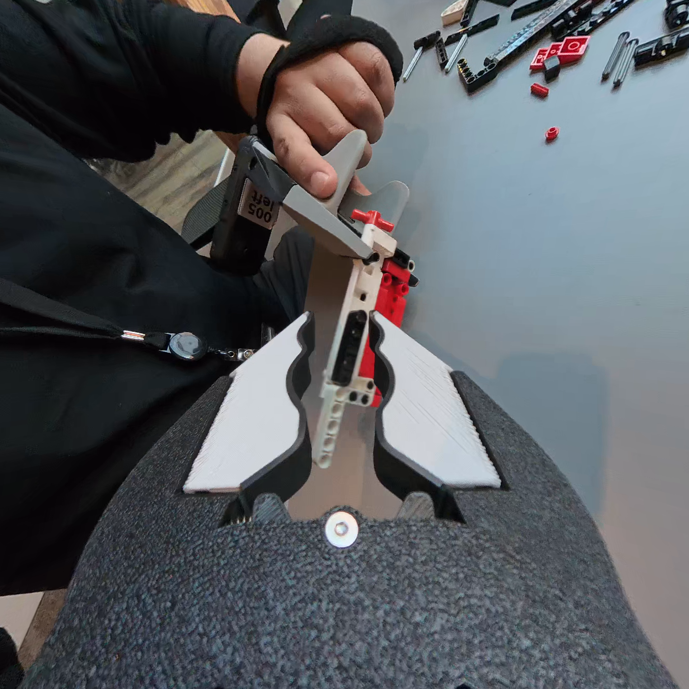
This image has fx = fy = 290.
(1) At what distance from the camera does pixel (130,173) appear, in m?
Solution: 3.140 meters
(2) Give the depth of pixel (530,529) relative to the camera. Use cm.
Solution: 5.6 centimeters
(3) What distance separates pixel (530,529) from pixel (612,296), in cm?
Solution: 15.3 centimeters
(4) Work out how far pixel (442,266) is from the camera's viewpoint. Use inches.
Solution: 8.2 inches
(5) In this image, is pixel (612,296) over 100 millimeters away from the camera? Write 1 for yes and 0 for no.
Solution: 1
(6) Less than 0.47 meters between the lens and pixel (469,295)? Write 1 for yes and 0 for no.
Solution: 1
